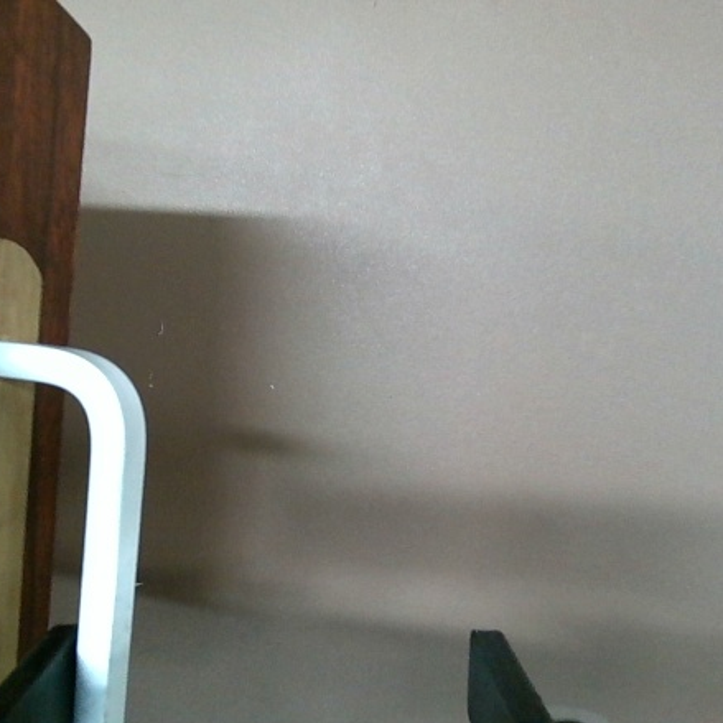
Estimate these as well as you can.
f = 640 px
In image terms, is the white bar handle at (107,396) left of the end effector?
yep
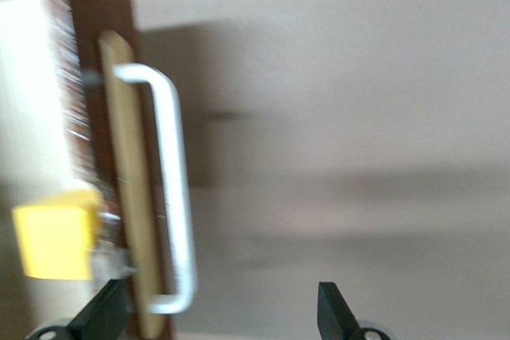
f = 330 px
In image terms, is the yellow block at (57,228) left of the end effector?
yep
